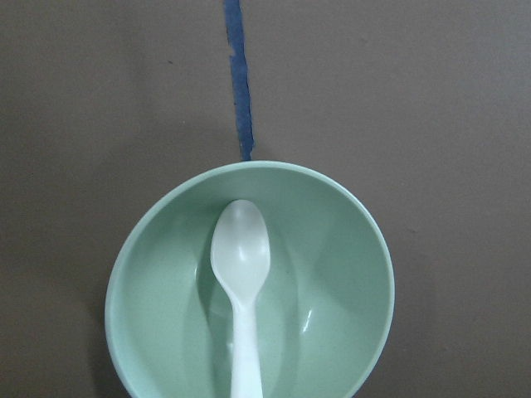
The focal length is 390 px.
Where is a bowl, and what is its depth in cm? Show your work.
Position in the image: (158, 324)
Edges: (109, 279), (393, 279)
Size in the image = 393 − 109 = 284 px
Actual size ≈ 13.1 cm
Depth = focal length × actual size / size in the image = 390 × 13.1 / 284 = 18.0 cm
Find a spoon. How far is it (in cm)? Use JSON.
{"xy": [241, 258], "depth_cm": 20.3}
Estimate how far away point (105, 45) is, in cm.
20.0
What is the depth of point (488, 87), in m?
0.257
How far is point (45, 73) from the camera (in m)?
0.195
